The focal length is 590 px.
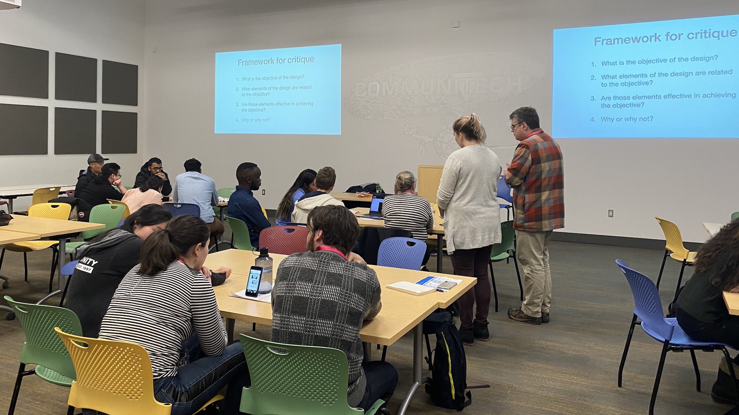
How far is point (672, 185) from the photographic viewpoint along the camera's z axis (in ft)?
24.6

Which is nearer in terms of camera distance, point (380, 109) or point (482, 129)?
point (482, 129)

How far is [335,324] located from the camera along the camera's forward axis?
212cm

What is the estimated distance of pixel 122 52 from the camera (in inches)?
427

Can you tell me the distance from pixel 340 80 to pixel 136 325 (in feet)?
25.6

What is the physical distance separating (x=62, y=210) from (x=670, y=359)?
5097 millimetres

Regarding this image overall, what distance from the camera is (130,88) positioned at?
1100 centimetres

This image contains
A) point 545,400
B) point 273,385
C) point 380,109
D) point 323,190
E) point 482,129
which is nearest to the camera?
point 273,385

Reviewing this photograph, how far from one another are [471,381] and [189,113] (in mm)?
8858

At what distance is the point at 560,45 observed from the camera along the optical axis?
788 centimetres

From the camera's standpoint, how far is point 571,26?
25.6ft

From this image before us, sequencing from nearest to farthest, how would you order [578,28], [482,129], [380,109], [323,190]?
[482,129] < [323,190] < [578,28] < [380,109]

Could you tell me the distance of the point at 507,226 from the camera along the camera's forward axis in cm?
487

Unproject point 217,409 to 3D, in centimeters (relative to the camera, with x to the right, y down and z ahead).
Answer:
(-64, 86, 249)

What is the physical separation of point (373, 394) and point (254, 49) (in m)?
8.79

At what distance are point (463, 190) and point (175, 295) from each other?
227cm

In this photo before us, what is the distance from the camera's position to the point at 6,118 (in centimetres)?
903

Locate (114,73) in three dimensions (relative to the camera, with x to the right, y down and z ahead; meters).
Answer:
(-4.62, -2.43, 10.66)

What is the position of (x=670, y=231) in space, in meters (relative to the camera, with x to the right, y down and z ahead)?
(2.52, 0.20, 4.92)

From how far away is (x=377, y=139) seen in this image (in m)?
9.27

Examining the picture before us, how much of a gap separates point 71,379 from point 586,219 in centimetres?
702

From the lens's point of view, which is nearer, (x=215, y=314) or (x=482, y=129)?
(x=215, y=314)

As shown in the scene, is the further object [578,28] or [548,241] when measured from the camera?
[578,28]
